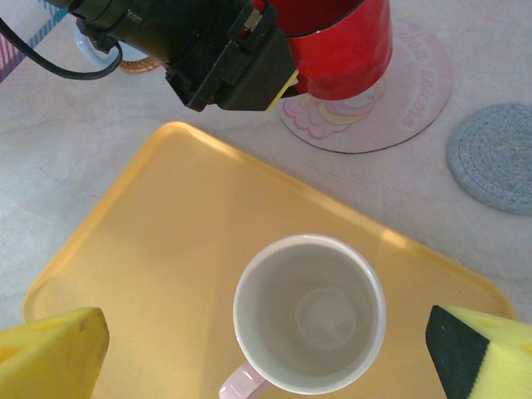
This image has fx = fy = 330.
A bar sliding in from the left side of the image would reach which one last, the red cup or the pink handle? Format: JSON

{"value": "the red cup"}

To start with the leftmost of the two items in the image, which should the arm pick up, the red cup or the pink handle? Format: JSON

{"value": "the pink handle"}

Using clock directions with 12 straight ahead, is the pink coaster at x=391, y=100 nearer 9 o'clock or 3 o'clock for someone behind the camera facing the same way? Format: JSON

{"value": "3 o'clock"}

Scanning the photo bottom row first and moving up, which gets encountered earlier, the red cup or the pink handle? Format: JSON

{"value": "the pink handle"}

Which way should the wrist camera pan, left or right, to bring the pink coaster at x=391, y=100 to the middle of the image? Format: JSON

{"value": "right"}

